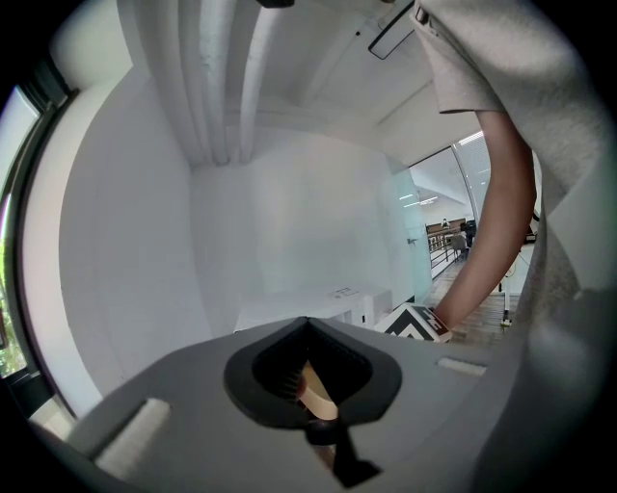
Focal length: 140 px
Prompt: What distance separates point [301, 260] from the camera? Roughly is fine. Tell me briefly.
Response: 1222 mm from the camera.

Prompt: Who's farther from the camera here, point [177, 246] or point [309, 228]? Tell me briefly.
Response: Probably point [309, 228].

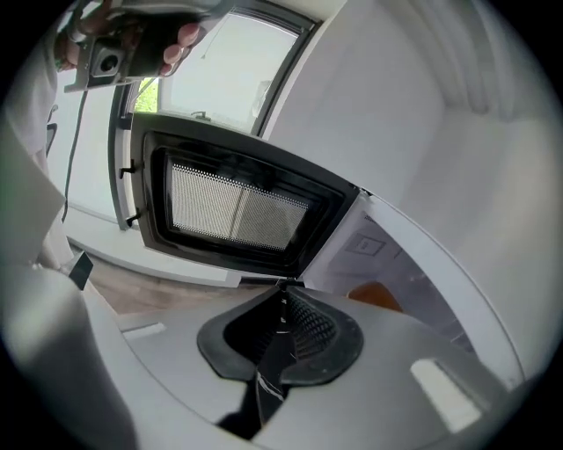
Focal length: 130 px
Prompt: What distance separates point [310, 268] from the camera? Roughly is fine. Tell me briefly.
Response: 278 mm from the camera.

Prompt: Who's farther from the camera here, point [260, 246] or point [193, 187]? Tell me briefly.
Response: Probably point [260, 246].

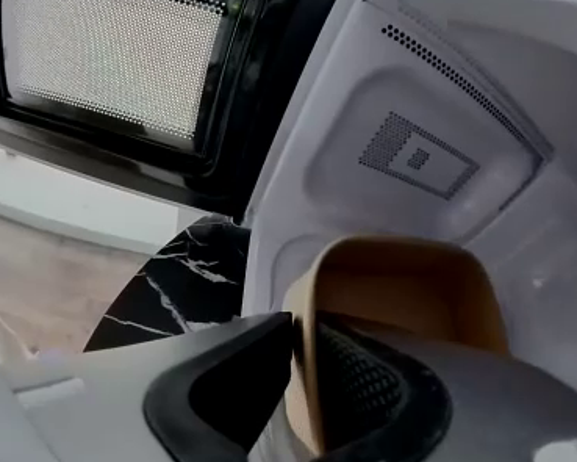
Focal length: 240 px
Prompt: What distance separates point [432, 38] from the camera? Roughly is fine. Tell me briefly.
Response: 95 mm from the camera.

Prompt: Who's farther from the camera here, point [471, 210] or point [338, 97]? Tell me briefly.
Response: Probably point [471, 210].

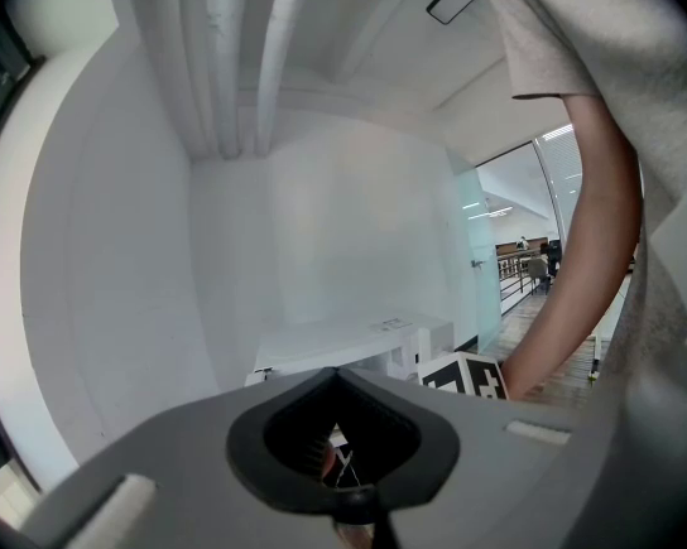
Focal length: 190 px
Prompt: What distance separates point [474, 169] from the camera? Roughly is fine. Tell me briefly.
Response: 2044 mm from the camera.

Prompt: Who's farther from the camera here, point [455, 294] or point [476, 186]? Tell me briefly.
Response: Probably point [476, 186].

